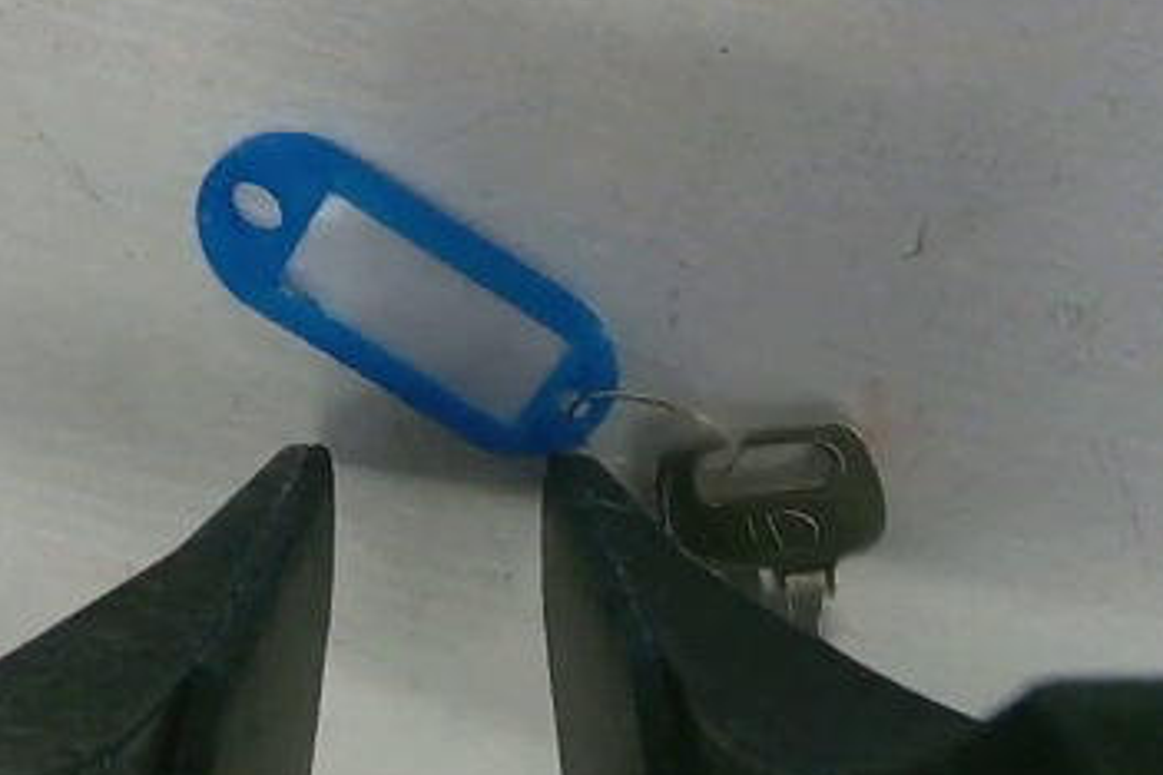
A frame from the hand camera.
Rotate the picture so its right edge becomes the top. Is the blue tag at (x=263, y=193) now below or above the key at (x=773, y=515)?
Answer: Below
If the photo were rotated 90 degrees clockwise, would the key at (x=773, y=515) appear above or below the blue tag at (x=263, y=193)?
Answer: Below
